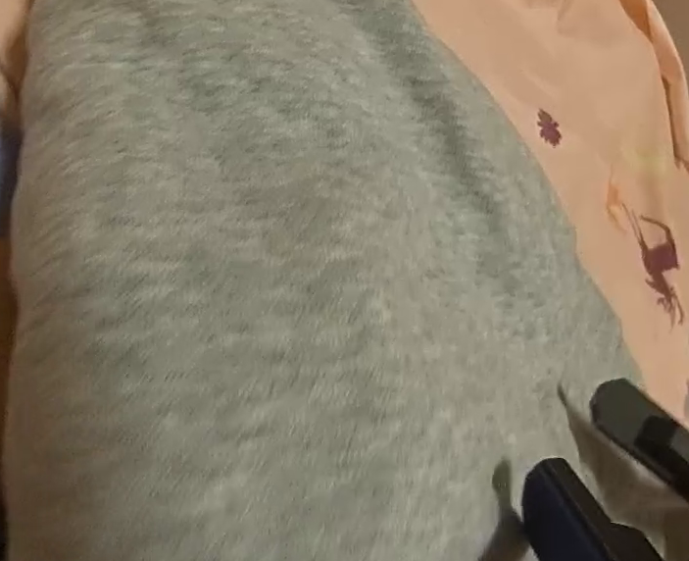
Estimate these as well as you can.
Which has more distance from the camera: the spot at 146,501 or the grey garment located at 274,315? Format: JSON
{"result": "grey garment located at 274,315"}
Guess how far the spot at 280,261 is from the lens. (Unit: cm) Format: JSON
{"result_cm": 9.6}
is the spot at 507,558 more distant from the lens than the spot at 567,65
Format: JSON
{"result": false}
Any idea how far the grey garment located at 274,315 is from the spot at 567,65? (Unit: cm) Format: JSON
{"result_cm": 47.1}
